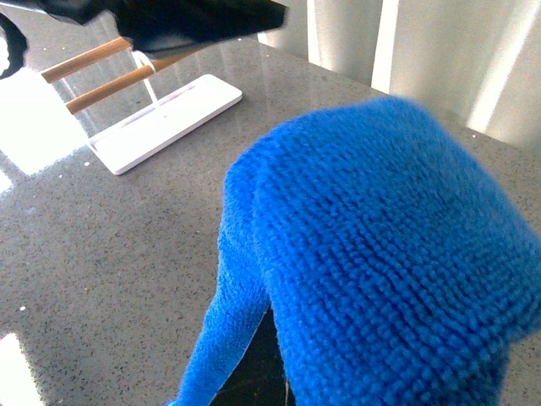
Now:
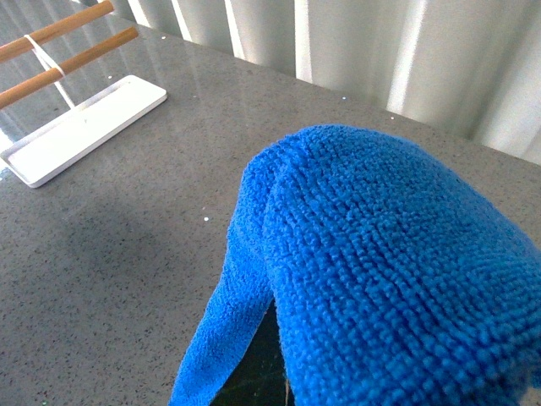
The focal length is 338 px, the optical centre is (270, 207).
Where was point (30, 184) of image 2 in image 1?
[113, 171]
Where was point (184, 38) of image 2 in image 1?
[260, 41]
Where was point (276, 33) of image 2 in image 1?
[356, 40]
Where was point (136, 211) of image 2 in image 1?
[209, 206]
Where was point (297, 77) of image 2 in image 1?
[373, 86]
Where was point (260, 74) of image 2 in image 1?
[335, 80]
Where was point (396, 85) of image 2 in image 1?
[483, 101]
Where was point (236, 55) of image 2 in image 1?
[311, 60]
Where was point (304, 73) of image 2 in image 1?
[382, 82]
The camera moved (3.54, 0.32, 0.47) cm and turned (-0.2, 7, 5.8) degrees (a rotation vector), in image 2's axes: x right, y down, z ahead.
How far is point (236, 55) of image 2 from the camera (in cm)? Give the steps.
Match in image 1: (311, 60)
Lens distortion: small
Without the rotation = (311, 60) rotated by (0.2, -7, -5.8) degrees = (255, 58)
Disparity in x = 255 − 236 = 19 px
Pixels from centre = 255 − 270 = -15 px
Depth = (focal length × move right − pixels from centre × move ahead) / disparity = (338 × 3.54 − (-15) × 0.47) / 19 = (1196.52 − (-7.05)) / 19 = 1203.57 / 19 = 63.3 cm
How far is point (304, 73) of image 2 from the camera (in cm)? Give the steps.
Match in image 1: (382, 82)
Lens distortion: small
Without the rotation = (382, 82) rotated by (0.2, -7, -5.8) degrees = (325, 76)
Disparity in x = 325 − 304 = 21 px
Pixels from centre = 325 − 270 = 55 px
Depth = (focal length × move right − pixels from centre × move ahead) / disparity = (338 × 3.54 − 55 × 0.47) / 21 = (1196.52 − 25.85) / 21 = 1170.67 / 21 = 55.7 cm
